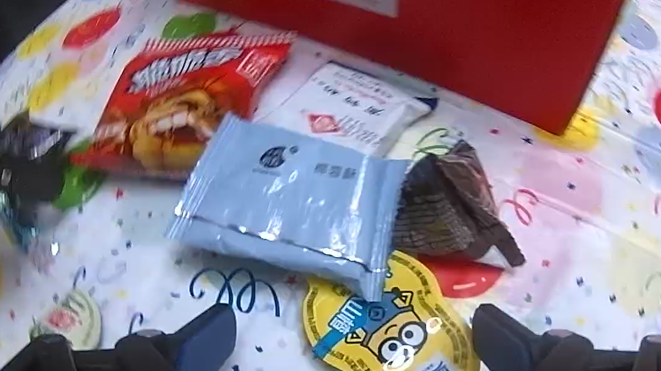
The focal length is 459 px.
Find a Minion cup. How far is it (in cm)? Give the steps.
Position in the image: (391, 345)
Opposite edges: (325, 362), (462, 320)
Size in pixels = √((462 - 325)² + (362 - 320)²) = 143 px
Real size ≈ 5.3 cm
Distance = focal length × real size / size in pixels = 459 × 5.3 / 143 = 17.0 cm
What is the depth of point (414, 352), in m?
0.159
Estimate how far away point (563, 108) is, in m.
0.206
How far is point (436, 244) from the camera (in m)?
0.178
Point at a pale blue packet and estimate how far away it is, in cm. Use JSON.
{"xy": [293, 198], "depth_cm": 17.2}
